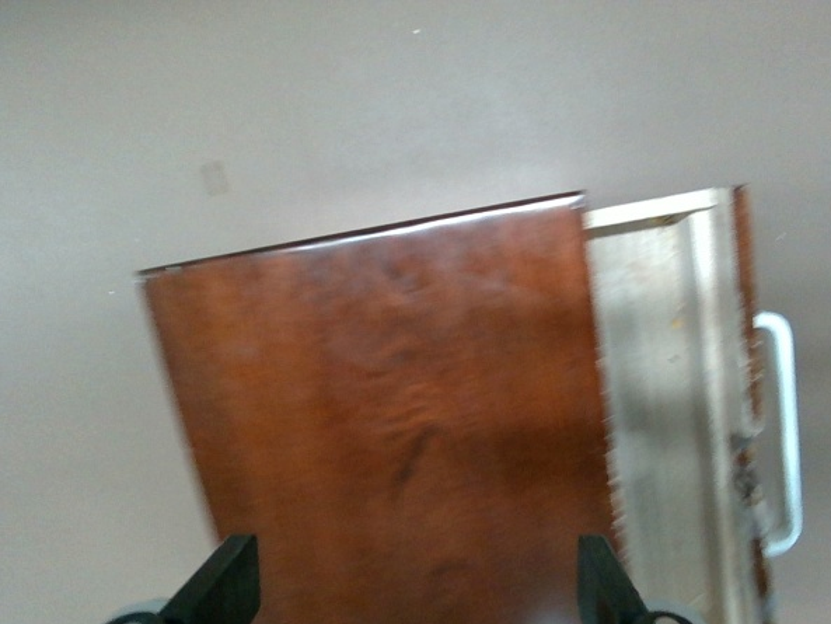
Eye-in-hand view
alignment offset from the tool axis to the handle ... 29.1 cm right and 5.2 cm up
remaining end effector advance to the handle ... 31.5 cm
